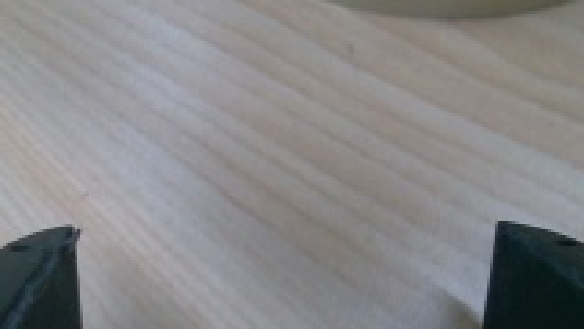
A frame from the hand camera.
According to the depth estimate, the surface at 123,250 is 0.116 m from the camera.
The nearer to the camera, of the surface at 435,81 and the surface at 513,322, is the surface at 513,322.
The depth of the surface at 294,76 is 0.142 m.
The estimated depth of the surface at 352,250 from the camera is 0.117 m.
